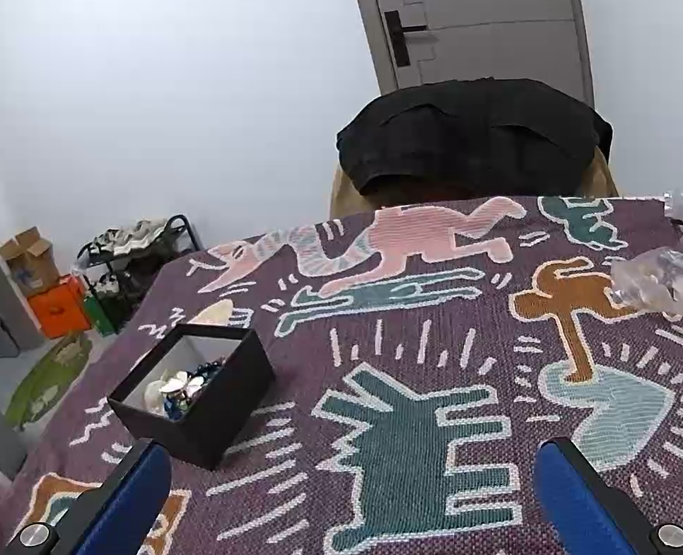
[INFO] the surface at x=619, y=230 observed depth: 0.465 m
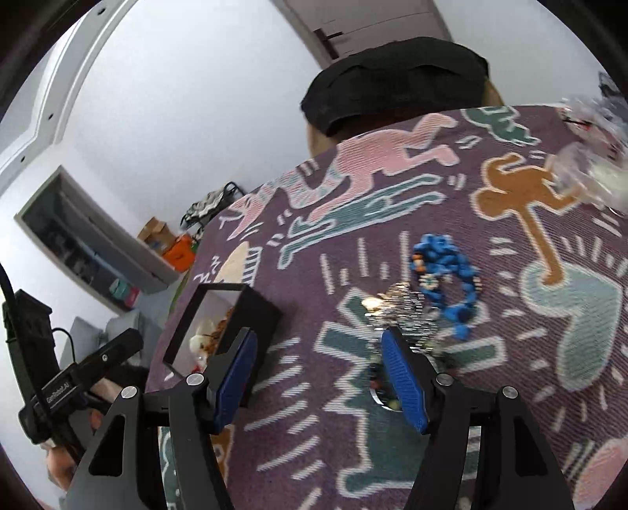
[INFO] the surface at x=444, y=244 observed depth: 0.187 m
